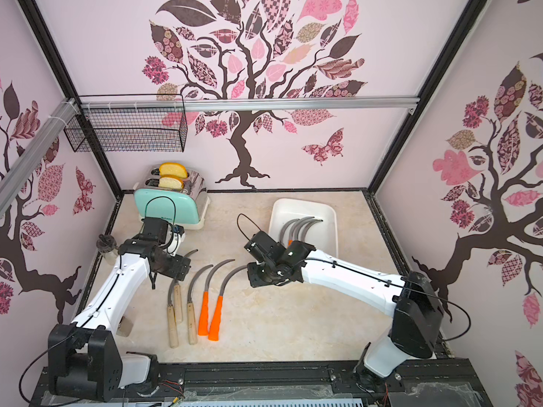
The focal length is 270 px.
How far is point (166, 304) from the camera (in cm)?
90.4
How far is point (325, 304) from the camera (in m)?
0.903
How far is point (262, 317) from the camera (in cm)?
87.6
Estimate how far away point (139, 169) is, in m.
1.171
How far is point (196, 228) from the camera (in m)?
1.088
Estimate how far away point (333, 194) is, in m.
1.232
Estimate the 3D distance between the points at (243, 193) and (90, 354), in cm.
92.8
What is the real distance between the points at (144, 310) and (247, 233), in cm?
47.8
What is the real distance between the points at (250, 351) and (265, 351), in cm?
4.4
